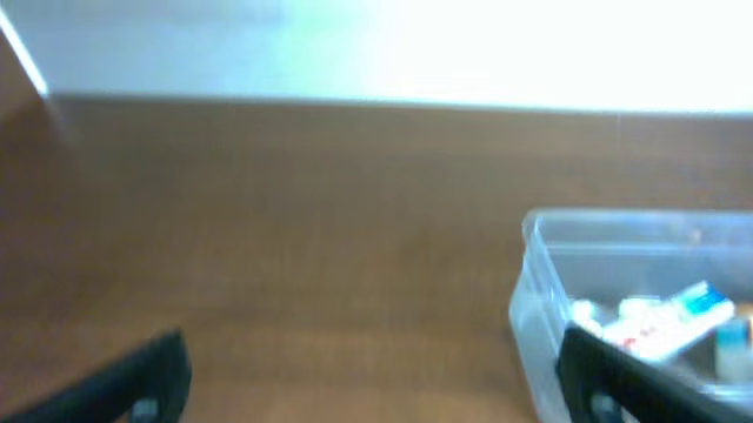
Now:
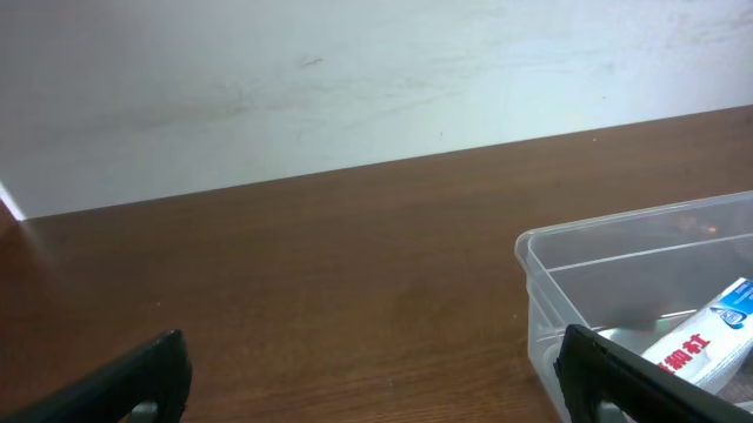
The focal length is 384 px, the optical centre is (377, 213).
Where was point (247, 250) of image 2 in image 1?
[266, 169]
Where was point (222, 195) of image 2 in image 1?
[242, 107]
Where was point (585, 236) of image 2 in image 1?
[585, 224]
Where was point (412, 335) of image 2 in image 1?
[412, 276]
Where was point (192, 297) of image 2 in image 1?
[213, 206]
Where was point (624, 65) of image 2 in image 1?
[668, 45]
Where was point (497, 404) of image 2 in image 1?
[475, 346]
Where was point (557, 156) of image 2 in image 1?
[575, 128]
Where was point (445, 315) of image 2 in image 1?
[443, 264]
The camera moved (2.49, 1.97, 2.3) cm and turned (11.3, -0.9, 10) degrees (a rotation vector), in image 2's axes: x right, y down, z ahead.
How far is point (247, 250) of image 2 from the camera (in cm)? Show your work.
In image 1: (266, 169)
Lens distortion: small
With the camera's turn undone = (266, 169) rotated by (-11.3, 0.9, -10) degrees = (273, 264)
Parallax in x = 273 − 247 = 26 px
Pixels from centre = 273 − 377 = -104 px
Depth = (focal length × move right − pixels from centre × move ahead) / parallax = (384 × 2.49 − (-104) × 2.3) / 26 = (956.16 − (-239.2)) / 26 = 1195.36 / 26 = 46.0 cm
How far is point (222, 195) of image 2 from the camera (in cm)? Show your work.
In image 1: (242, 107)
Lens distortion: small
With the camera's turn undone = (242, 107) rotated by (-11.3, 0.9, -10) degrees = (243, 209)
Parallax in x = 243 − 222 = 21 px
Pixels from centre = 243 − 377 = -134 px
Depth = (focal length × move right − pixels from centre × move ahead) / parallax = (384 × 2.49 − (-134) × 2.3) / 21 = (956.16 − (-308.2)) / 21 = 1264.36 / 21 = 60.2 cm
